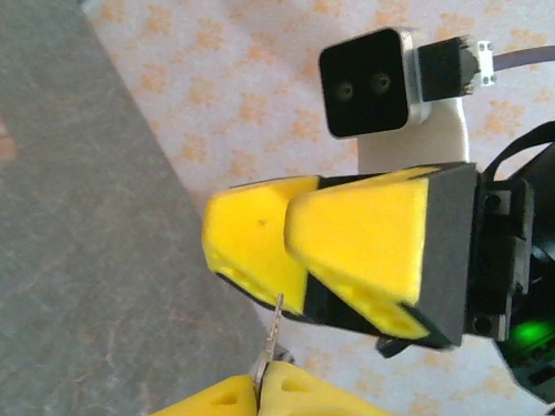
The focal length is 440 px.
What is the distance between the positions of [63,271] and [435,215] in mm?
382

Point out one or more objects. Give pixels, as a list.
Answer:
- key (272,336)

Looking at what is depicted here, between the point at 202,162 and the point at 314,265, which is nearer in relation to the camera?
the point at 314,265

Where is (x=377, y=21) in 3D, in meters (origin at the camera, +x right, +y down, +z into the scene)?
(0.148, -0.275, 0.665)

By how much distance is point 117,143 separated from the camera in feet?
1.992

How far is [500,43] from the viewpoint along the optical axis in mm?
631

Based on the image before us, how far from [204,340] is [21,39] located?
44.6 centimetres

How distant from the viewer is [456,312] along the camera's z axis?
13.6 cm

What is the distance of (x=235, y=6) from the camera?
713 mm

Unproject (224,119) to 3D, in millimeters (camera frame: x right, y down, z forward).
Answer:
(-90, -149, 740)

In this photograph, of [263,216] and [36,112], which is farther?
[36,112]

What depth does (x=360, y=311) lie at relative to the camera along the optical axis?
142 millimetres

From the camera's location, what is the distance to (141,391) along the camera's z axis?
1.360 ft

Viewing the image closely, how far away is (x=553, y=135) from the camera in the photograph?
9.21 inches

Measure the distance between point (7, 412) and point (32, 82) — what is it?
0.380 meters

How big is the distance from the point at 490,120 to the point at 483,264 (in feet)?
1.830

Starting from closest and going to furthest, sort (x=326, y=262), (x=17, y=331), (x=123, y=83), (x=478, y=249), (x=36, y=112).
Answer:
1. (x=326, y=262)
2. (x=478, y=249)
3. (x=17, y=331)
4. (x=36, y=112)
5. (x=123, y=83)

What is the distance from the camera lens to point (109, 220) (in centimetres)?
50.7
